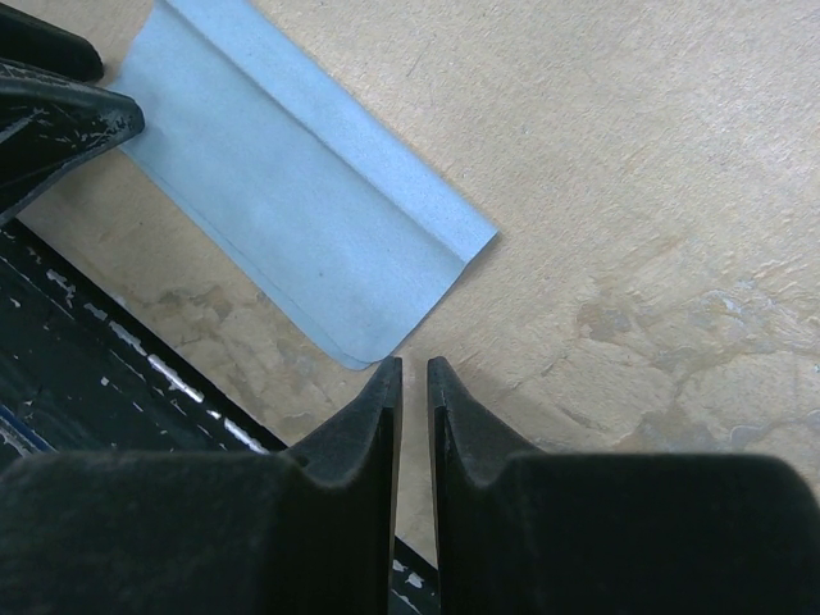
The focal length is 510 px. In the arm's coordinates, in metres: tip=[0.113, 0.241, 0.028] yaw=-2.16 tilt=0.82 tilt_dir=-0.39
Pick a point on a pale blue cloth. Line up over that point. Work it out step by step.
Pale blue cloth: at (328, 212)
Where the gripper would land: (426, 357)
Offset right in the picture ≈ -0.032 m
Offset up in the picture ≈ 0.048 m
Picture right, in the arm's axes = (cos(yaw), sin(yaw)) = (cos(-2.16), sin(-2.16)) = (-0.556, -0.831)
Picture up, in the arm's axes = (-sin(yaw), cos(yaw)) = (0.831, -0.556)
Move = offset right × picture right + offset up × picture up = -0.032 × (-0.556, -0.831) + 0.048 × (0.831, -0.556) = (0.058, 0.000) m
Target = tip + move = (0.113, 0.241) + (0.058, 0.000) = (0.171, 0.241) m
Length of the move = √(0.058² + 0.000²) = 0.058 m
Lined up to begin with (within 0.02 m)? 0.058 ≥ 0.02, so no
